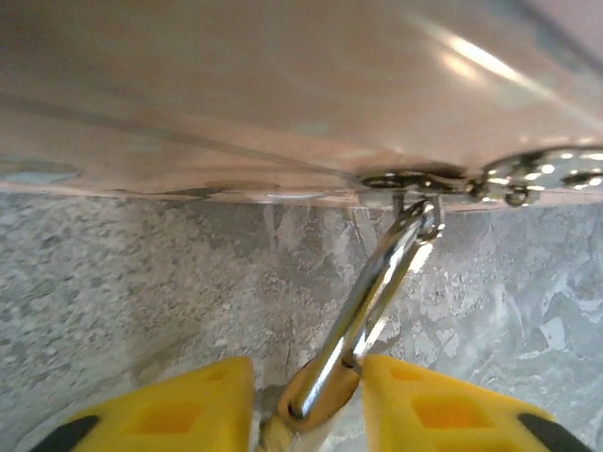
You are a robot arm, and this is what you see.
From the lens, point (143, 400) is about 7.0 cm away.
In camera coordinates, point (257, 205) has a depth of 11.0 cm.
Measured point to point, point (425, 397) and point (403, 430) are 1.1 cm apart.
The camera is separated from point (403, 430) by 6.2 cm.
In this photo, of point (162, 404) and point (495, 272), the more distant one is point (495, 272).
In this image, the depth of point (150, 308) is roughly 9.0 cm.
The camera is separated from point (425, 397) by 7.0 cm.
